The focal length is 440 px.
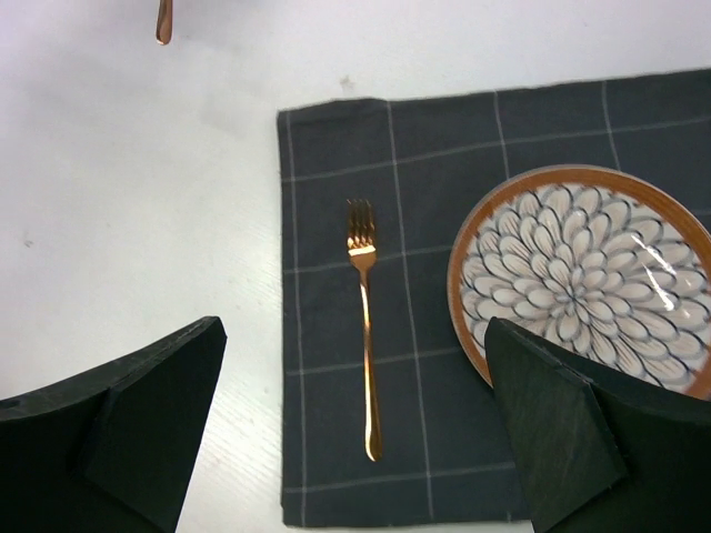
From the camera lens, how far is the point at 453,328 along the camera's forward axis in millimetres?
354

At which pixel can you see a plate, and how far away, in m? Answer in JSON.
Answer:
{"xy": [578, 279], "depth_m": 0.352}

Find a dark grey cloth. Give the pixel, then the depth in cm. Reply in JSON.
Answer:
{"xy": [444, 167], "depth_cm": 39.5}

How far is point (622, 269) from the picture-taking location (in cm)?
35.0

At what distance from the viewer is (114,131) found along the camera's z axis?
0.45 m

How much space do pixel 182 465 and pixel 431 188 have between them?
1.061ft

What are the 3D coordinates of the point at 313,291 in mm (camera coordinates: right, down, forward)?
(-33, 23, 379)

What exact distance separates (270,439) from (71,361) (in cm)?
19.8

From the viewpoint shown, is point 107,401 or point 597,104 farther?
point 597,104

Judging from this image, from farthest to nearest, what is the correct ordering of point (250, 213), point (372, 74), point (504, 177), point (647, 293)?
point (372, 74)
point (250, 213)
point (504, 177)
point (647, 293)

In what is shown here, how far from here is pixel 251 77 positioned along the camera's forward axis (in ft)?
1.49

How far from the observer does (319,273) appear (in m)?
0.38

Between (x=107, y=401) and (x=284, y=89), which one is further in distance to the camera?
(x=284, y=89)

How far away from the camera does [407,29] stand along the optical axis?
0.45 meters

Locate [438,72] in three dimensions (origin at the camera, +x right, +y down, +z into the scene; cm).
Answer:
(8.5, -19.0, 42.9)

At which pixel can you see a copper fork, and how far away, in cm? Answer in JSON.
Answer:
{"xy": [366, 334], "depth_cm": 36.2}

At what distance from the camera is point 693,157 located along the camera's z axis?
0.37 metres

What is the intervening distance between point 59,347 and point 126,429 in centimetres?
38.0

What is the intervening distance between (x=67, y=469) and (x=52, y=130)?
511 mm

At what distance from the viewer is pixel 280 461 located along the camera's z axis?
0.35 metres
